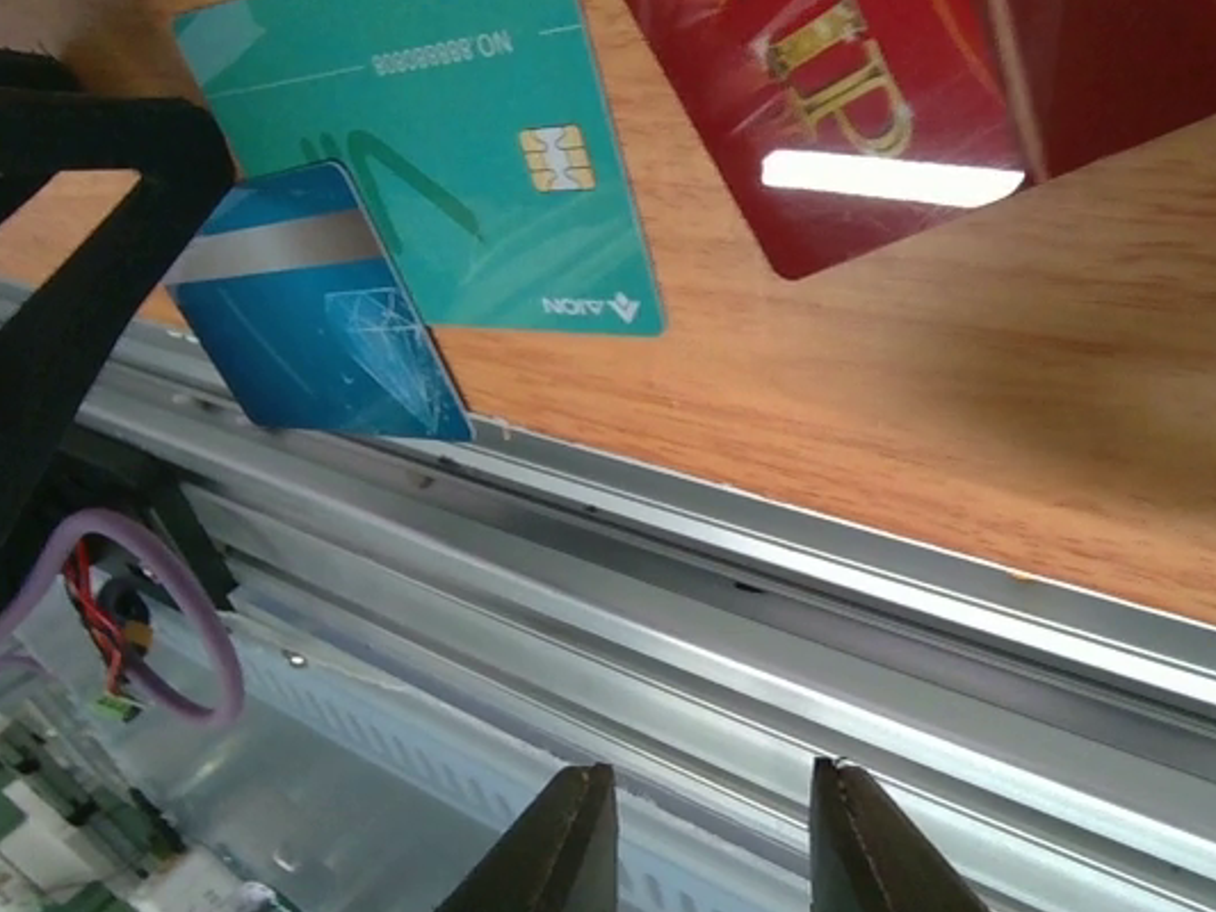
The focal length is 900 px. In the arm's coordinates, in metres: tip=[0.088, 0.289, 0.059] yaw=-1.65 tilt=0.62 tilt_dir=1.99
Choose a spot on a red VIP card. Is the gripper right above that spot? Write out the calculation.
Red VIP card: at (874, 96)
Where the gripper would land: (906, 527)
Gap right in the picture ≈ -0.012 m
Gap up in the picture ≈ 0.057 m
Picture right, in the arm's axes = (cos(yaw), sin(yaw)) = (cos(-1.65), sin(-1.65)) = (-0.079, -0.997)
Picture up, in the arm's axes = (-sin(yaw), cos(yaw)) = (0.997, -0.079)
Move = gap right × picture right + gap up × picture up = -0.012 × (-0.079, -0.997) + 0.057 × (0.997, -0.079) = (0.058, 0.007) m
Goal = tip + move = (0.088, 0.289) + (0.058, 0.007) = (0.146, 0.296) m
Distance to move = √(0.058² + 0.007²) = 0.058 m
Lined up (within 0.02 m)? 0.058 ≥ 0.02, so no
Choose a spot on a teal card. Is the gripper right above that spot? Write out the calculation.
Teal card: at (436, 74)
Where the gripper would land: (906, 527)
Gap right in the picture ≈ -0.075 m
Gap up in the picture ≈ 0.050 m
Picture right, in the arm's axes = (cos(yaw), sin(yaw)) = (cos(-1.65), sin(-1.65)) = (-0.079, -0.997)
Picture up, in the arm's axes = (-sin(yaw), cos(yaw)) = (0.997, -0.079)
Move = gap right × picture right + gap up × picture up = -0.075 × (-0.079, -0.997) + 0.050 × (0.997, -0.079) = (0.056, 0.071) m
Goal = tip + move = (0.088, 0.289) + (0.056, 0.071) = (0.144, 0.360) m
Distance to move = √(0.056² + 0.071²) = 0.090 m
Lined up (within 0.02 m)? 0.090 ≥ 0.02, so no
